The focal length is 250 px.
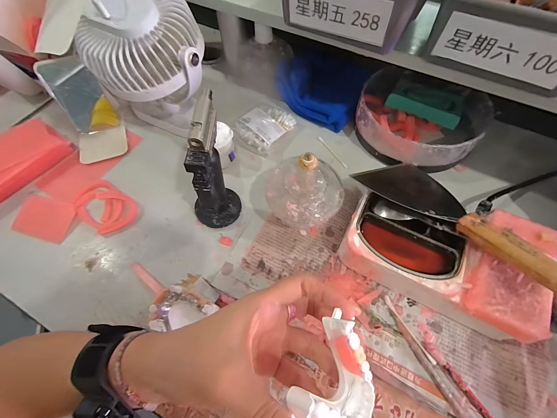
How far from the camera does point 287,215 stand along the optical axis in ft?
0.925

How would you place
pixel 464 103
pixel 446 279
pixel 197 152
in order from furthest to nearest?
pixel 464 103
pixel 446 279
pixel 197 152

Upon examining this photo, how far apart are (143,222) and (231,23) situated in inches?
14.02

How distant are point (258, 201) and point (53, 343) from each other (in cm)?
25.7

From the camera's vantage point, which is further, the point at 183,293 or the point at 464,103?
the point at 464,103

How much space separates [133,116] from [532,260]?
57.2 centimetres

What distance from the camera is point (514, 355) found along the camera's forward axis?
0.863 ft

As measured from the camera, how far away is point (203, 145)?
0.221 m

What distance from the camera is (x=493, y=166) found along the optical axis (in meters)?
0.389

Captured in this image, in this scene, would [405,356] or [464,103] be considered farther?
[464,103]

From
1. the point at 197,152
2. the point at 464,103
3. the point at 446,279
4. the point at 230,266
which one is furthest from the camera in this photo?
the point at 464,103

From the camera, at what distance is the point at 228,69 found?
0.492m

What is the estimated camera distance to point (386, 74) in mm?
436

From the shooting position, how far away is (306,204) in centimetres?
27.9

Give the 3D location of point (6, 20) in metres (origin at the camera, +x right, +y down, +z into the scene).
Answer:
(-0.441, -0.304, 0.406)

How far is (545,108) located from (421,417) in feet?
1.116

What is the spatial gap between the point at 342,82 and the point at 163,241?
1.397 feet

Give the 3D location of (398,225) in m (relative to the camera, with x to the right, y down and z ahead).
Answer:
(0.133, 0.018, 0.278)

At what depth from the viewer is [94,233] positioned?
0.325 meters

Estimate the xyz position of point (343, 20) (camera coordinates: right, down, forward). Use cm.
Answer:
(7.0, -20.4, 27.2)

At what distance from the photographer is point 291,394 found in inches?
5.84

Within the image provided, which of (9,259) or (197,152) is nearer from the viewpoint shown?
(197,152)

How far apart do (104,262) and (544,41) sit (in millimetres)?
504
